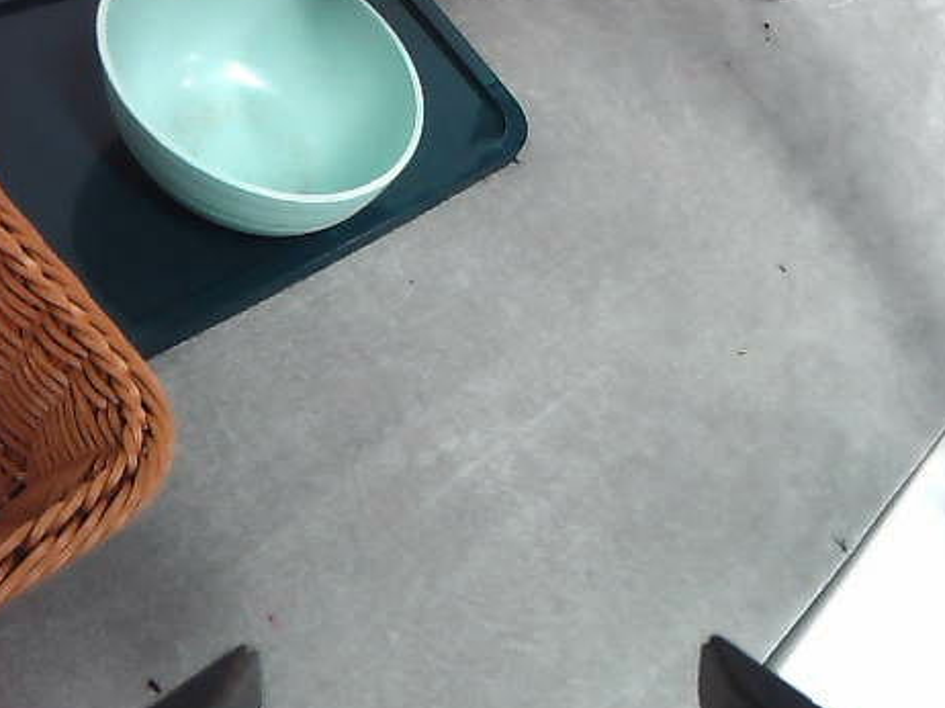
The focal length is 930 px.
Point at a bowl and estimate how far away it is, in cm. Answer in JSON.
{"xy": [260, 86], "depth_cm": 40.4}
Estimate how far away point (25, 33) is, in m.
0.373
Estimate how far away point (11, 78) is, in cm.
36.2
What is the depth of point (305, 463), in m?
0.352
